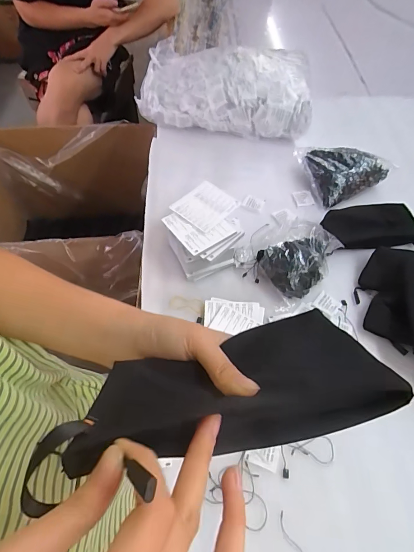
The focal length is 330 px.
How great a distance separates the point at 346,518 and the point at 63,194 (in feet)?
4.52

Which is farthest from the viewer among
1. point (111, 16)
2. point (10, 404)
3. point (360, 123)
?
point (111, 16)

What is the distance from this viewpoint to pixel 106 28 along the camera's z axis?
119.5 centimetres

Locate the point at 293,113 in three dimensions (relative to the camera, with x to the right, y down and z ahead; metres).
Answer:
(0.204, -0.381, 0.777)

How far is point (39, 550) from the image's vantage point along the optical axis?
136mm

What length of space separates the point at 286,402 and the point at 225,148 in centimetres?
70.3

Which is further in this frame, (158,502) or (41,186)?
(41,186)

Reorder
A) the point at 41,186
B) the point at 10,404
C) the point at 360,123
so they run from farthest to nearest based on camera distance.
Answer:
1. the point at 41,186
2. the point at 360,123
3. the point at 10,404

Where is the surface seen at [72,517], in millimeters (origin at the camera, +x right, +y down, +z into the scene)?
(-60, 107, 146)

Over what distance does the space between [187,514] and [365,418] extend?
10.6cm

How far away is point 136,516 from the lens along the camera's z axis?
13.5cm

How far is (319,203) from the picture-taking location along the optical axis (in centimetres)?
68.5

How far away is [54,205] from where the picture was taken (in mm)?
1379

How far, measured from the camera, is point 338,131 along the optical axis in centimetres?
99.2

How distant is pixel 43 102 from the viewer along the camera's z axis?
134.4 centimetres

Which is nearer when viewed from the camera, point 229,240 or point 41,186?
point 229,240

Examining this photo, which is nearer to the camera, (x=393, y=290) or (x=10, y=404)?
(x=10, y=404)

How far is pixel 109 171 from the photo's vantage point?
1315 millimetres

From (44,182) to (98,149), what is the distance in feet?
0.80

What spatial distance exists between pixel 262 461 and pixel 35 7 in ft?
5.08

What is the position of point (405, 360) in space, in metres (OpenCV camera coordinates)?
(0.311, 0.132, 0.517)

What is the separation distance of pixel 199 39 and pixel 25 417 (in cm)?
129.0

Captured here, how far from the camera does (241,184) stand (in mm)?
727
